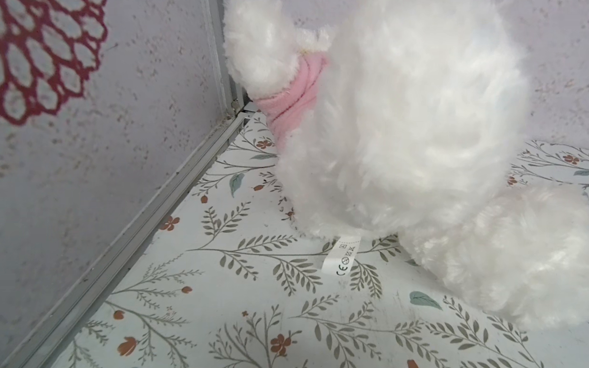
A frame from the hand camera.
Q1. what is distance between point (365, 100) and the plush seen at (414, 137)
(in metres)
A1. The 3D distance between point (365, 100) and the plush seen at (414, 137) comes to 0.020m.

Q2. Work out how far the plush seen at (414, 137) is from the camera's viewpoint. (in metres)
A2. The depth of the plush seen at (414, 137) is 0.103m.

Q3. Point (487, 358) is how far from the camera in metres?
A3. In camera coordinates, point (487, 358) has a depth of 0.176m.

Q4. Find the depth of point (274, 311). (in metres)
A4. In camera coordinates, point (274, 311) has a depth of 0.212m.

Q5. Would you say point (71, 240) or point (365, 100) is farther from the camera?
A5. Of point (71, 240) and point (365, 100), the one with the larger depth is point (71, 240).

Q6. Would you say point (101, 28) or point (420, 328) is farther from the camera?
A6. Between point (101, 28) and point (420, 328), the one lying at greater depth is point (101, 28).

